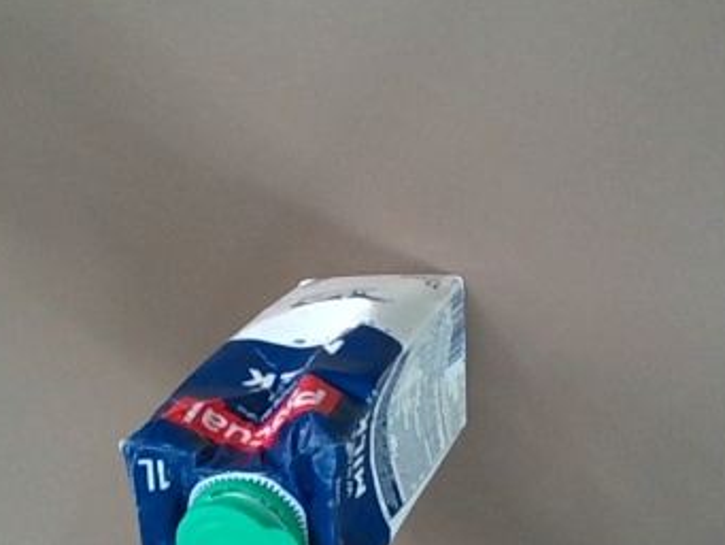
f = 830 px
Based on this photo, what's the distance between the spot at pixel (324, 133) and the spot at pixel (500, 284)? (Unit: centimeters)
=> Just about 9.9 centimeters.
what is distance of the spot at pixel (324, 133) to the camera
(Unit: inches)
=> Depth: 14.1 inches.
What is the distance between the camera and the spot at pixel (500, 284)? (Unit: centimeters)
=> I'd say 35.4 centimeters.
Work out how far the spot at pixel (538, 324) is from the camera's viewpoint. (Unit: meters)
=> Depth: 0.354 meters.
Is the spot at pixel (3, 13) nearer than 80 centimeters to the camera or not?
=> Yes.
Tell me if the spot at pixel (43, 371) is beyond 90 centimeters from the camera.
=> No.
